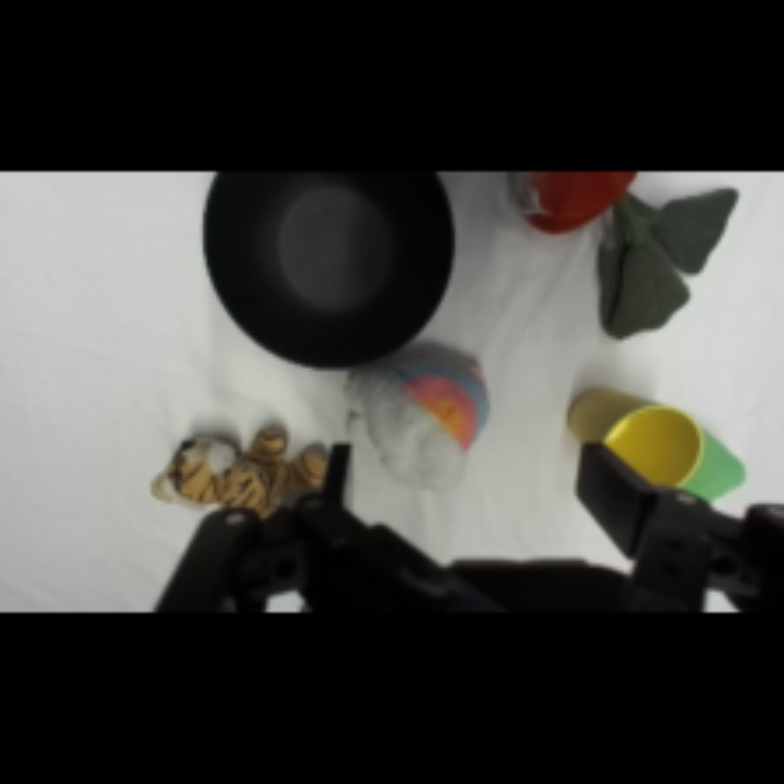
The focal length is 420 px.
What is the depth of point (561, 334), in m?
0.380
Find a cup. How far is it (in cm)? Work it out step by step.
Location: (663, 446)
Endpoints: (583, 397), (733, 487)
Span in pixels = sqrt((733 - 583)^2 + (487 - 397)^2) = 175 px
True span: about 16.1 cm
Distance = focal length * true span / span in pixels = 420 * 16.1 / 175 = 38.6 cm
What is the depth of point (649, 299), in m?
0.339
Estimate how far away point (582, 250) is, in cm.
35.9
